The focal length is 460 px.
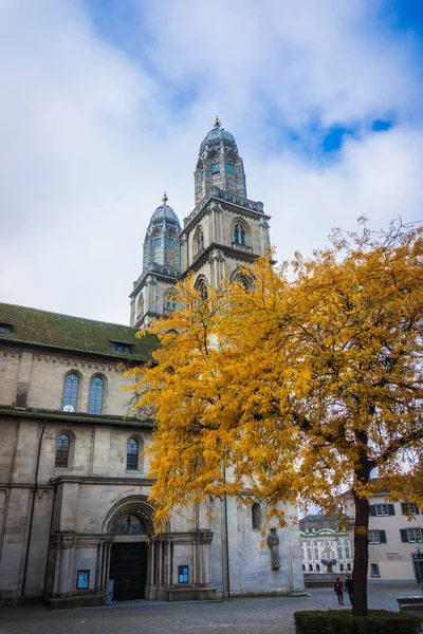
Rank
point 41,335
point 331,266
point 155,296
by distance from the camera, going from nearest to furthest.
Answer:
point 331,266 → point 41,335 → point 155,296

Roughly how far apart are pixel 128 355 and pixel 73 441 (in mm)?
7453

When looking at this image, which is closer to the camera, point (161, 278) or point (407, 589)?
point (407, 589)

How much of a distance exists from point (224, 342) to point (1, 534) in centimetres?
1684

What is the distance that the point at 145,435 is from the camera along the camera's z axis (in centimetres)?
2881

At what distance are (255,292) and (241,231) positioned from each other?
30.4m

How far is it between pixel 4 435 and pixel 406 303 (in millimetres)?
22130

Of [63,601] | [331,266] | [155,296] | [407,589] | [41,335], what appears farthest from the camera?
[155,296]

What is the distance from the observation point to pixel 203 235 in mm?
44062

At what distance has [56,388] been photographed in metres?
29.2

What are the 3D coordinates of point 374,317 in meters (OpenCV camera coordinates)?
(4.72, 0.02, 13.41)

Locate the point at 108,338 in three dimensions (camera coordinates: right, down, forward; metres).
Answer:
(-7.52, 1.58, 33.88)

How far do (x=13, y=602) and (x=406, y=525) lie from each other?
39346 mm

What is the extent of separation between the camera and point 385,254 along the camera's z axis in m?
13.4

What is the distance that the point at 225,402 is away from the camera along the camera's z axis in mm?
13133

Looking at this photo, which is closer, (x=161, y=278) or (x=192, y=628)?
(x=192, y=628)

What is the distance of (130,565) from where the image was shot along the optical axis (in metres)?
25.8

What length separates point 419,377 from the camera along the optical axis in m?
12.8

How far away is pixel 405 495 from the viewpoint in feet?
38.9

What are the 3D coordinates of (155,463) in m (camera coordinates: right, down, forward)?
(-1.77, 4.67, 14.79)

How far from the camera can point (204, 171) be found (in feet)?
154

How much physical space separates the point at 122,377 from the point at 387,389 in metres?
22.6

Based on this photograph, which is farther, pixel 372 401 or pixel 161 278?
pixel 161 278
